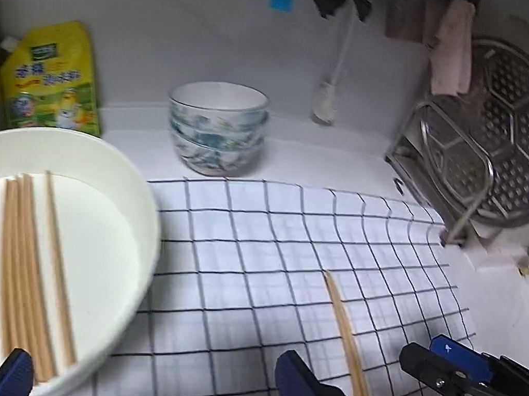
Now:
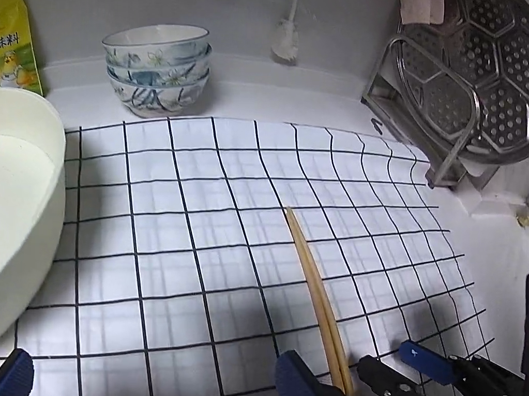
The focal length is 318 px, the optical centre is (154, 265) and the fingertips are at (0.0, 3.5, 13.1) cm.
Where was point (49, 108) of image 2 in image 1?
[125, 160]
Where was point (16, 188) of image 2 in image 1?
[89, 236]
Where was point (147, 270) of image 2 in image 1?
[213, 325]
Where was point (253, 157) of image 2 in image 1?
[298, 221]
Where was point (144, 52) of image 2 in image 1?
[214, 117]
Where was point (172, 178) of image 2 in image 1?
[230, 238]
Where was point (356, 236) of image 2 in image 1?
[380, 296]
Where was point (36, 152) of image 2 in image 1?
[104, 199]
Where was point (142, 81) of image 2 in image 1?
[207, 142]
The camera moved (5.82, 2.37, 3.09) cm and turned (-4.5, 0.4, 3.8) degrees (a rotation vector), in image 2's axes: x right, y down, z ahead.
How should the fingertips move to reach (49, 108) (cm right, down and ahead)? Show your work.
Same point in image 1: (125, 160)
Lens distortion: too large to triangulate
Depth: about 22.6 cm
Right of the camera: about -8.6 cm
Down from the camera: about -12.8 cm
Offset = (right, down, depth) - fingertips = (-8.6, -12.8, 22.6) - (0.0, 3.5, 13.1) = (-8.6, -16.3, 9.5) cm
Between the fingers? no
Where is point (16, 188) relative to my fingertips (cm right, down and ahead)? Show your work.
Same point in image 1: (89, 236)
Lens distortion: too large to triangulate
Depth: about 25.6 cm
Right of the camera: about -12.2 cm
Down from the camera: about -6.8 cm
Offset = (right, down, depth) - fingertips = (-12.2, -6.8, 25.6) - (0.0, 3.5, 13.1) = (-12.2, -10.3, 12.5) cm
Between the fingers? no
